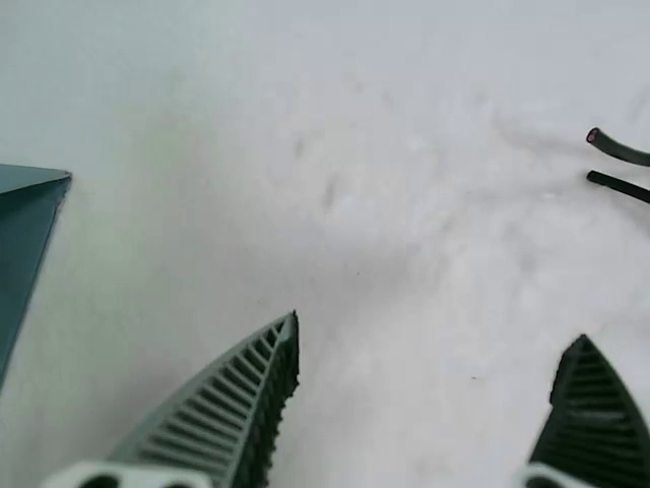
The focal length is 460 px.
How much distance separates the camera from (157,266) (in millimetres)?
184

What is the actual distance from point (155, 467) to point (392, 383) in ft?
0.33

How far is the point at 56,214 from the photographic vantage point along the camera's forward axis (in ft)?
0.64

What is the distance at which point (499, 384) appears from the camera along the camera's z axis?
160 mm

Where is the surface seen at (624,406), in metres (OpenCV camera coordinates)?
(0.054, 0.029, 0.082)

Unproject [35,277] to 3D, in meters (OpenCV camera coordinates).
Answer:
(-0.118, 0.013, 0.188)

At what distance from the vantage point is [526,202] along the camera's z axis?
175 mm

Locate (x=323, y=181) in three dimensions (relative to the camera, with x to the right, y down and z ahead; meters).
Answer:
(-0.001, -0.026, 0.186)

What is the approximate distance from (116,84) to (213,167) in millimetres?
64

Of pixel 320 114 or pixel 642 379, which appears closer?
pixel 642 379

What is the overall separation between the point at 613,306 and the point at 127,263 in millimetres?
184

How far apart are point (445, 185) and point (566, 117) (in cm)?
5.5

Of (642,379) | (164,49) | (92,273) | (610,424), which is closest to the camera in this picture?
(610,424)

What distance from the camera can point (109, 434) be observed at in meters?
0.17

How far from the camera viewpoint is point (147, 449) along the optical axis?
0.266 feet

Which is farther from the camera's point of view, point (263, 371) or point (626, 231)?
point (626, 231)

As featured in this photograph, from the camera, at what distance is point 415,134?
0.19 meters

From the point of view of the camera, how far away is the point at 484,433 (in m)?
0.16

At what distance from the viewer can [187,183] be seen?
19.2 cm

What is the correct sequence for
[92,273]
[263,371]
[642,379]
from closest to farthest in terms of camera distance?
[263,371] → [642,379] → [92,273]

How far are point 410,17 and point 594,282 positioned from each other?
133 mm

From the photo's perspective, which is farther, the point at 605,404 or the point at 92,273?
the point at 92,273

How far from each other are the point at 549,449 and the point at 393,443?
8.6 centimetres
